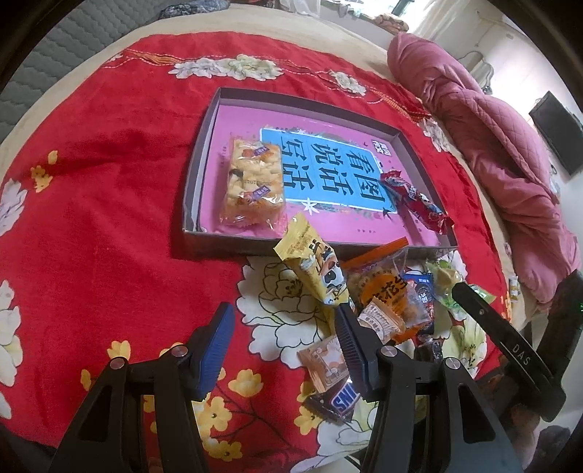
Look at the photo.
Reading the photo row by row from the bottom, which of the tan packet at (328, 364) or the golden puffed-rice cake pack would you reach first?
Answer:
The tan packet
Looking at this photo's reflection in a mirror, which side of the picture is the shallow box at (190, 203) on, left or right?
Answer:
Right
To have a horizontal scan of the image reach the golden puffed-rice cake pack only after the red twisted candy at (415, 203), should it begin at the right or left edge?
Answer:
Right
